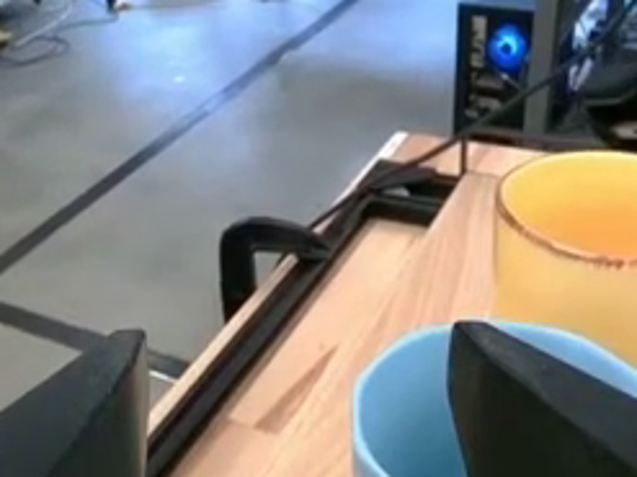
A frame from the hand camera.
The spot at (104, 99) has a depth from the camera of 3.35 metres.
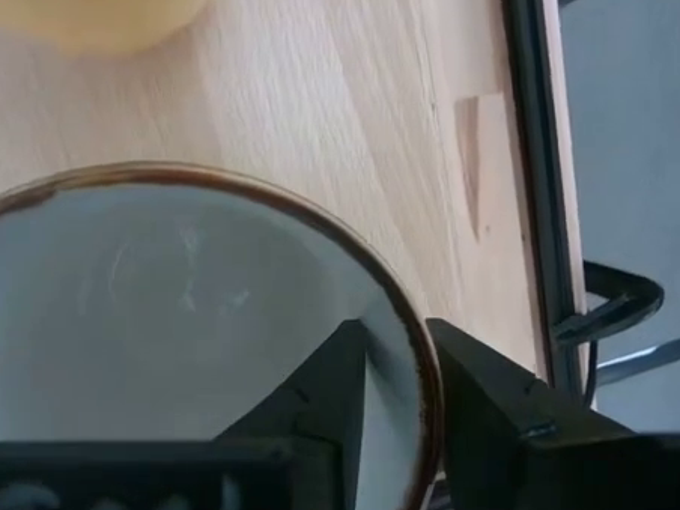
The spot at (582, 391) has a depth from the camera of 0.40 metres.
